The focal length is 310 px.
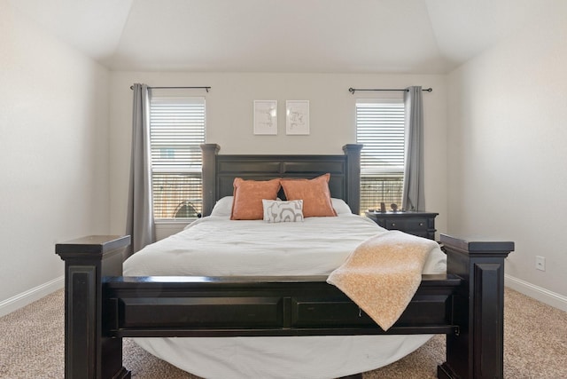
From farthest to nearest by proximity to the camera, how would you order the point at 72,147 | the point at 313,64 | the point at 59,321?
1. the point at 313,64
2. the point at 72,147
3. the point at 59,321

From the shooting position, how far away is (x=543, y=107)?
2.62 meters

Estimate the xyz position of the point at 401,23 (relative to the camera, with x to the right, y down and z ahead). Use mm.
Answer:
(1321, -1851, 3447)

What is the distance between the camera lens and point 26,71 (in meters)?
2.63

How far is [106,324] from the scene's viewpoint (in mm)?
1287

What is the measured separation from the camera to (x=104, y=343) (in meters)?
1.27

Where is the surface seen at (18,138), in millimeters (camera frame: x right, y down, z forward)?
(-2198, -418, 2557)

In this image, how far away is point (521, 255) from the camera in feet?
9.43

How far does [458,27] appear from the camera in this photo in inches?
129

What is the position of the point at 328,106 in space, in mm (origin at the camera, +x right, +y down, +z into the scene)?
(570, -1050, 3934)

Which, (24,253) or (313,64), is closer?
(24,253)

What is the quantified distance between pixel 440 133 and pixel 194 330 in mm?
3845

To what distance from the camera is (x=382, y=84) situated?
3.95m

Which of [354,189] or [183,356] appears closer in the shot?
[183,356]

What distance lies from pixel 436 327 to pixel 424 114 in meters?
3.30

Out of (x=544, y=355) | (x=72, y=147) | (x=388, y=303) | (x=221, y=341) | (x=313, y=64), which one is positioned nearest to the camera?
(x=388, y=303)

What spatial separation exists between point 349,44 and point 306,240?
2.78 meters

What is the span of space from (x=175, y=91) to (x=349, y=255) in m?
3.34

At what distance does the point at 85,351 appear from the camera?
122 centimetres

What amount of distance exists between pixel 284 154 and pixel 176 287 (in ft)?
8.78

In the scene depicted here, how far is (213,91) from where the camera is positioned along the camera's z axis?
3.90m

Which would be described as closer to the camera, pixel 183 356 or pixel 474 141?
pixel 183 356

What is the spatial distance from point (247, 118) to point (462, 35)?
2.57 metres
